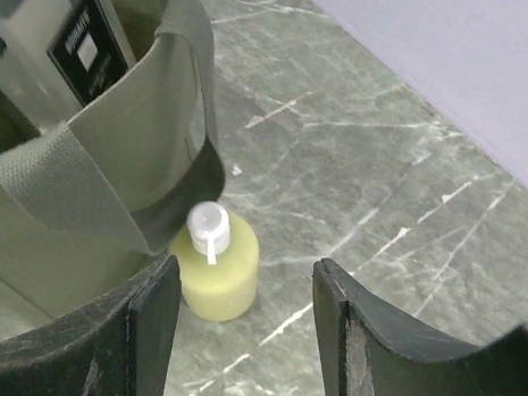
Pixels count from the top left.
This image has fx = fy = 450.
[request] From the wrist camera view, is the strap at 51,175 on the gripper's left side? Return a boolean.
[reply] true
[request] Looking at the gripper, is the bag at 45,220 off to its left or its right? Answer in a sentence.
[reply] To bring the tool in line with the bag at 45,220, nudge it left.
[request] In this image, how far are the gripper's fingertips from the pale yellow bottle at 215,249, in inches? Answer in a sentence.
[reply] The pale yellow bottle at 215,249 lies roughly 7.3 in from the fingertips.
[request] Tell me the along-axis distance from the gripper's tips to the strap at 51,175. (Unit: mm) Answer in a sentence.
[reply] The forward distance from the fingertips along the gripper's pointing direction to the strap at 51,175 is 67 mm.
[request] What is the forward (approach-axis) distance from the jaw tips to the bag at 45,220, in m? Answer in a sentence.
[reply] In the gripper's forward direction, the gap from the tips to the bag at 45,220 measures 0.060 m.
